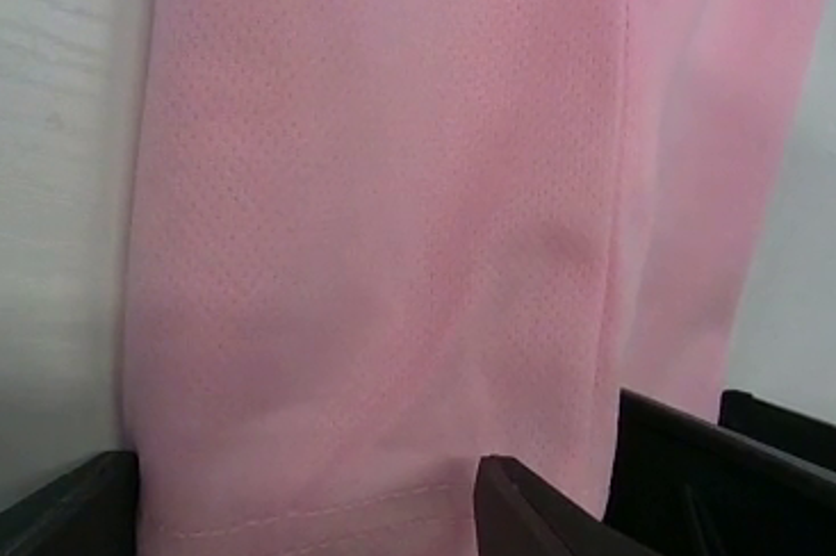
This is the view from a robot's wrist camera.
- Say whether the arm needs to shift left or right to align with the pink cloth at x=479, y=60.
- right
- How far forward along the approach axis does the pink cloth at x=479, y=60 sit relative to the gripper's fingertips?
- roughly 6.1 cm
